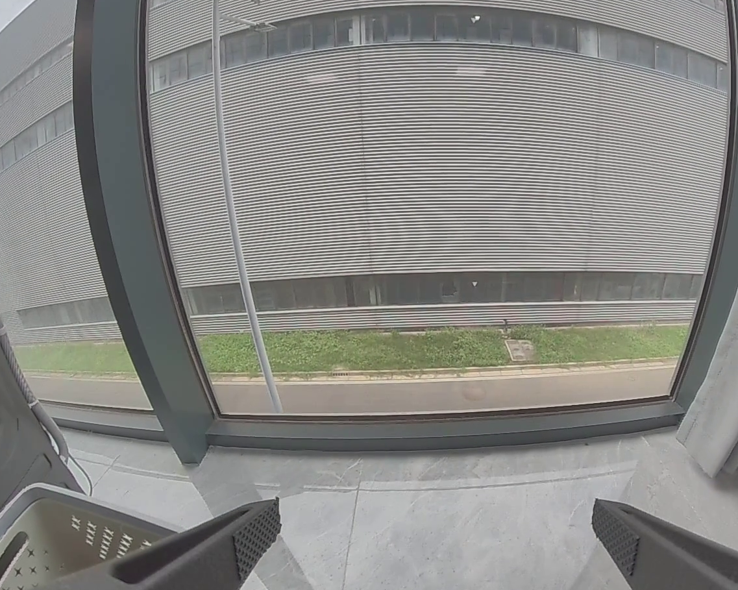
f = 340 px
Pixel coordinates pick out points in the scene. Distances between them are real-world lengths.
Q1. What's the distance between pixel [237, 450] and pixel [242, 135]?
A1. 0.805 metres.

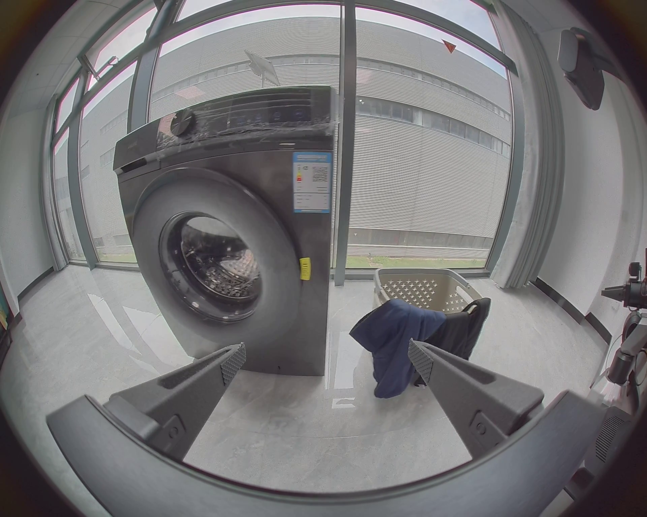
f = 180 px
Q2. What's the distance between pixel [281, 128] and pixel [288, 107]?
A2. 0.040 metres.

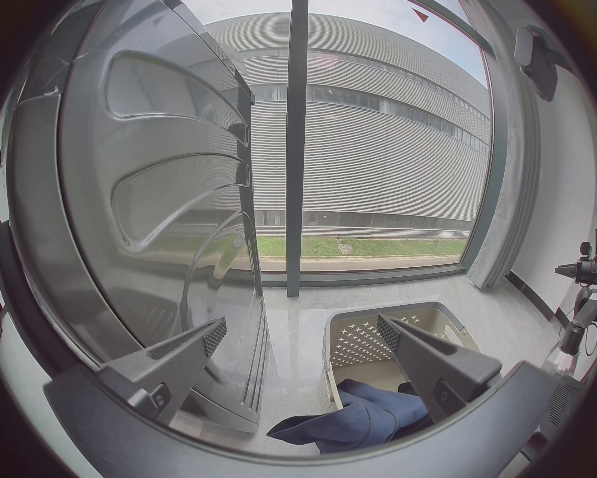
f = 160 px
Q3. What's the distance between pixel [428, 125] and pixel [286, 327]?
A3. 1.287 metres.

